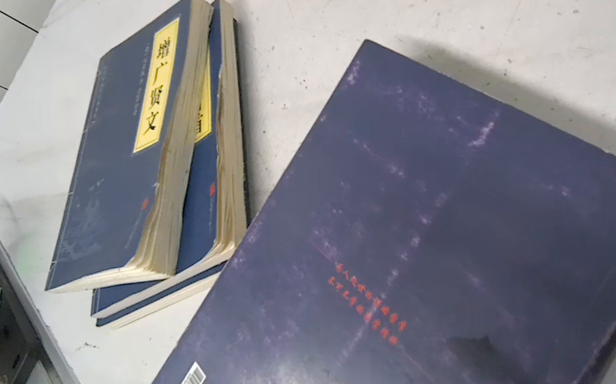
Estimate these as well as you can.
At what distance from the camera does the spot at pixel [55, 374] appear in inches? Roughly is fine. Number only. 15
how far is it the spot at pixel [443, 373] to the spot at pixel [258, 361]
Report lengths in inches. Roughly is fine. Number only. 3
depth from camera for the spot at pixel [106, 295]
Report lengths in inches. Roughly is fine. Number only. 13
